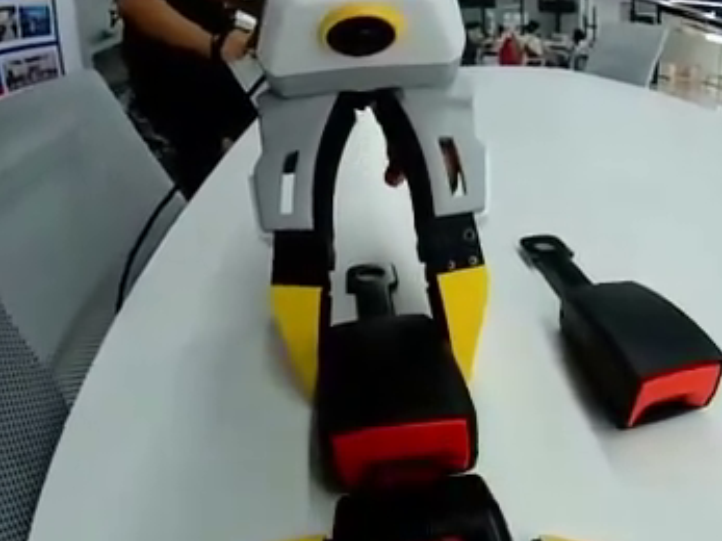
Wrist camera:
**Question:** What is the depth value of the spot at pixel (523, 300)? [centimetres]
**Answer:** 23.0 cm

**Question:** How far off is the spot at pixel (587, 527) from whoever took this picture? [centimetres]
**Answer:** 11.4 cm

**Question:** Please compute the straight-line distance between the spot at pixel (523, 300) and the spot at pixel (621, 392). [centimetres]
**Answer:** 9.6 cm

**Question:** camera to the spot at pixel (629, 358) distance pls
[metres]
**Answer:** 0.139 m

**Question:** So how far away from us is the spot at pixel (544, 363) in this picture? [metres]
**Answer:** 0.186 m

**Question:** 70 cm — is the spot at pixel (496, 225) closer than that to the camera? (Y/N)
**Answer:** Y

